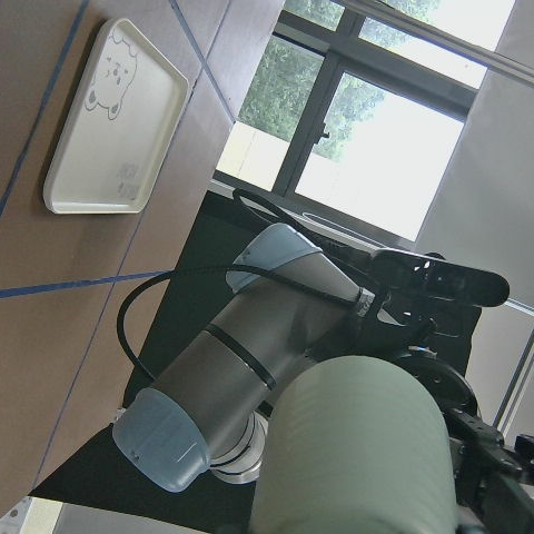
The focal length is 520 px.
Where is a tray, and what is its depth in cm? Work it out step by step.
Position in the image: (126, 111)
Edges: (88, 213), (151, 42)
Size in pixels = √((151 - 88)² + (213 - 42)²) = 182 px
Real size ≈ 22.5 cm
Depth = focal length · real size / size in pixels = 520 · 22.5 / 182 = 64.3 cm
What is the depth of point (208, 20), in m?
0.82
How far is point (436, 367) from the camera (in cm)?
32.1
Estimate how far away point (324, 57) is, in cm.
263.7
